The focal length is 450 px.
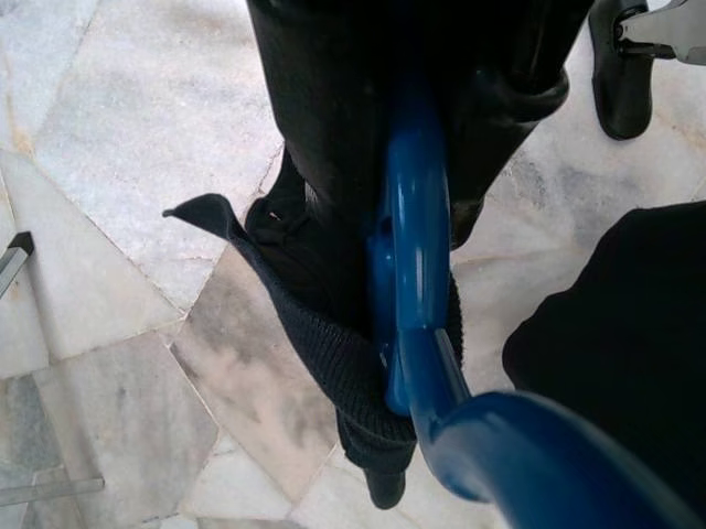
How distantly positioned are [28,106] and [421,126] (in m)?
0.780

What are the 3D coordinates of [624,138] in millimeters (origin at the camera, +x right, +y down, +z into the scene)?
(374, -167, 616)

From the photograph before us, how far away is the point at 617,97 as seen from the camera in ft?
1.968

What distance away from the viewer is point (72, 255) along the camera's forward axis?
0.654 m

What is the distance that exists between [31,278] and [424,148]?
30.33 inches

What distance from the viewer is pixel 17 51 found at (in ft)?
2.126

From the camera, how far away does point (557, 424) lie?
0.055 metres

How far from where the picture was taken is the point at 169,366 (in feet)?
2.173

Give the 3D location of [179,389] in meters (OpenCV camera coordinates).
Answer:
(-0.260, 0.194, 0.663)

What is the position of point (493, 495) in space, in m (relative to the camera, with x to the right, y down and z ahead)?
(0.019, 0.033, 0.061)

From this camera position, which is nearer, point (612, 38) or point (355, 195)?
point (355, 195)

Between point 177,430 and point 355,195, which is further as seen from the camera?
point 177,430

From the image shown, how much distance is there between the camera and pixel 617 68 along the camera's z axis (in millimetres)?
591

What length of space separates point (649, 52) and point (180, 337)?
2.381ft

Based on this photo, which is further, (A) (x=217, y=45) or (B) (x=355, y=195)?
(A) (x=217, y=45)

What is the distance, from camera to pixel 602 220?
620 millimetres

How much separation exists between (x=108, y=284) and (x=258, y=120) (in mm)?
327

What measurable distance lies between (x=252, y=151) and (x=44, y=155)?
30.3 centimetres

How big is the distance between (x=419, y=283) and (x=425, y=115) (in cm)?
2.5

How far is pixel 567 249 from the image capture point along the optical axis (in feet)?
2.037

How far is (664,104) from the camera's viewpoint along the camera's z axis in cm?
63.2
